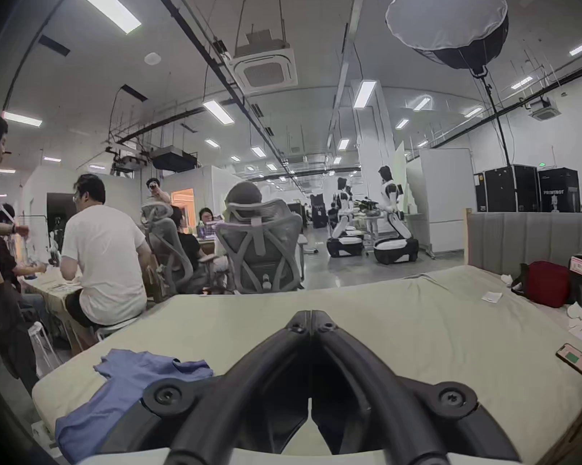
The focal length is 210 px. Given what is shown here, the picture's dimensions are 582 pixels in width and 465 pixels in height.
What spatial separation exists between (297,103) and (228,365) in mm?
7489

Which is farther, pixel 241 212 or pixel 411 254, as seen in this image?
pixel 411 254

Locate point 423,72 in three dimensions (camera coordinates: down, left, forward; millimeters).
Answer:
(-4779, -3838, 3985)

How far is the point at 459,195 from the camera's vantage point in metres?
2.55

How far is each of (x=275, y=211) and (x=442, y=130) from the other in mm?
8792

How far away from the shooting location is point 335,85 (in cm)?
526.8

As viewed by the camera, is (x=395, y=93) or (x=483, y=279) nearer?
(x=483, y=279)

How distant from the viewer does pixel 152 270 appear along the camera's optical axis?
1.85 meters

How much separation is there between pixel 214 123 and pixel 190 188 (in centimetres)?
249.1

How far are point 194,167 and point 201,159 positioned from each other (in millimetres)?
505

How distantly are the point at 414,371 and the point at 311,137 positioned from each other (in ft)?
28.25

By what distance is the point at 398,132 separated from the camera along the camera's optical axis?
6.23 meters

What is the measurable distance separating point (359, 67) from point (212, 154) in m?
6.03

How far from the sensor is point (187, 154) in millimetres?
6300

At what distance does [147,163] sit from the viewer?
600.9 cm

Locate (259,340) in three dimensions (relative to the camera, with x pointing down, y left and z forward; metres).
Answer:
(0.398, 0.121, 0.695)

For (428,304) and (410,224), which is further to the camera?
(410,224)

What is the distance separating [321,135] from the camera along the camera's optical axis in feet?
25.51

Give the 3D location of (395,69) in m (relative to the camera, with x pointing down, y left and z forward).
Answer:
(-4.703, -2.878, 4.126)

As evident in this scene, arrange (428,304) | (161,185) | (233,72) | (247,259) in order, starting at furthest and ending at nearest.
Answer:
(161,185) > (233,72) > (247,259) > (428,304)

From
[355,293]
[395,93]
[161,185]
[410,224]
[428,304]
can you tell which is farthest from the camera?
[161,185]

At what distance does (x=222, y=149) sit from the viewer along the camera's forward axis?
7.43 meters

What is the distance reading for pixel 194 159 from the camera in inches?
261.88
